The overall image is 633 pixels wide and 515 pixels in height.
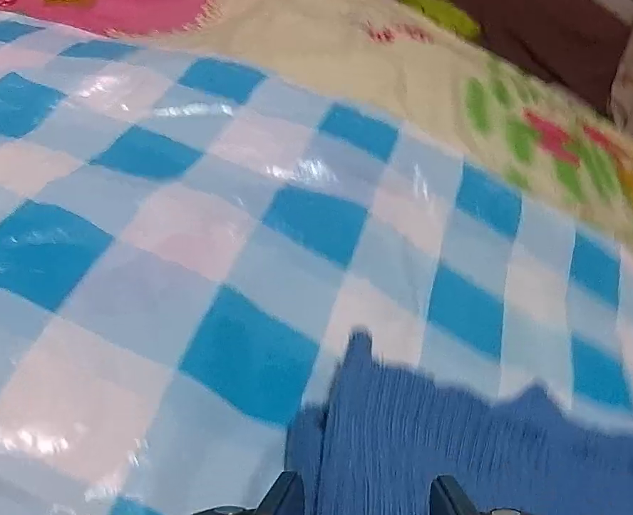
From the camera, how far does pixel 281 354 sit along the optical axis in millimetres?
229

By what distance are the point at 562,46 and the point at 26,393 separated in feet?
6.448

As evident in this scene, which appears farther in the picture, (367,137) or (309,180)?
(367,137)

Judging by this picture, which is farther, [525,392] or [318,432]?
[525,392]

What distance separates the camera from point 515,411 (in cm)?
25.6

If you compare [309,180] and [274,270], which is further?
[309,180]

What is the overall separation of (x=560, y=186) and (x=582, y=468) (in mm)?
381

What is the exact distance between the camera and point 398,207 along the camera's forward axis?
34.2 centimetres

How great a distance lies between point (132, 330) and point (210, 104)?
0.204 metres

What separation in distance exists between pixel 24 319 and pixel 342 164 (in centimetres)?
22.3

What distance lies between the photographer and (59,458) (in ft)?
0.501

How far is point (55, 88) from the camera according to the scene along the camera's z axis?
0.323 metres

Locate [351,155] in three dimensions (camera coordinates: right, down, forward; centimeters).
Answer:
(2.2, -6.9, 35.5)

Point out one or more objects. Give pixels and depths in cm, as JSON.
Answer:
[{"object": "blue knit garment", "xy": [400, 453], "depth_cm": 20.7}, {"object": "checkered sheet", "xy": [80, 267], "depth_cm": 21.3}]

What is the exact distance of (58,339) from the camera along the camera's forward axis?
0.184 metres

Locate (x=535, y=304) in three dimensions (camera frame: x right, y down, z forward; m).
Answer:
(0.152, 0.029, 0.347)

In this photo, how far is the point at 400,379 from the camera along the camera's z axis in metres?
0.238

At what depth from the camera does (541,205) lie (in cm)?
40.7
